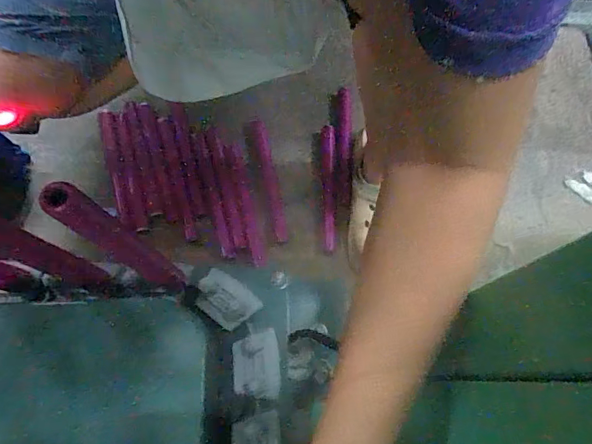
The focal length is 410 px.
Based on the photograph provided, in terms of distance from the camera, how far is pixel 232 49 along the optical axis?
477 millimetres

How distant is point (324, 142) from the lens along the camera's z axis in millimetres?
656

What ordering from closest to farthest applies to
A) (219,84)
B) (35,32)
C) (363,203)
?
(35,32) < (219,84) < (363,203)

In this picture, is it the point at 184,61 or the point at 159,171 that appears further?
the point at 159,171

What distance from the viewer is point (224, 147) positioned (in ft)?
2.111

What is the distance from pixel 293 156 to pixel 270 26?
230 mm

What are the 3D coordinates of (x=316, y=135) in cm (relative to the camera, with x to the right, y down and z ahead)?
(3.3, -13.8, 66.0)

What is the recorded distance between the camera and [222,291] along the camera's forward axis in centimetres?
40.0

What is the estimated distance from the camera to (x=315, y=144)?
65.7 cm

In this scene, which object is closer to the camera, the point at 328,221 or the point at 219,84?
the point at 219,84

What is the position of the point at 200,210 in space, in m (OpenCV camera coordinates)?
(-0.140, -0.017, 0.619)

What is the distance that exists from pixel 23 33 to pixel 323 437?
1.413ft

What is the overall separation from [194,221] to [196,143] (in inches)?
4.87

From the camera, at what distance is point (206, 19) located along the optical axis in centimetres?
45.0

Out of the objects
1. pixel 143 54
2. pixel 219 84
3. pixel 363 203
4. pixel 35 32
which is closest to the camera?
pixel 35 32

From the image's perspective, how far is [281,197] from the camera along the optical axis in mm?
635

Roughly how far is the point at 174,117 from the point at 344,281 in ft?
1.190

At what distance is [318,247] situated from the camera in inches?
23.72

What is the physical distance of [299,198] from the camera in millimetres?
635

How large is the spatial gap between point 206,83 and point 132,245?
9.76 inches

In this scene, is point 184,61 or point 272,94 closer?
point 184,61

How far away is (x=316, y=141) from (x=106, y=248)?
34.3cm

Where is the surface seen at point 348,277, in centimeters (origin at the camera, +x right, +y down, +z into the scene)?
(7.4, 7.7, 57.4)
